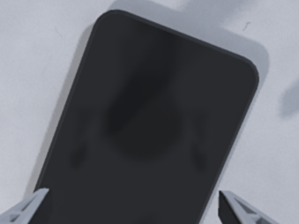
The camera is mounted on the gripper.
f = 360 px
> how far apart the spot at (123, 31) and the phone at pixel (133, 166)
Around 5.9 centimetres
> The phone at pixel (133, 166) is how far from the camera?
Around 16.1 centimetres
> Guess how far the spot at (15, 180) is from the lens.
Around 17.0 centimetres
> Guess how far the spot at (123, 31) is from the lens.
Around 15.2 centimetres
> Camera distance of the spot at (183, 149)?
Around 16.1 centimetres
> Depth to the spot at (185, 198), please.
Around 16.4 centimetres
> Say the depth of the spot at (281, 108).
Around 16.7 centimetres
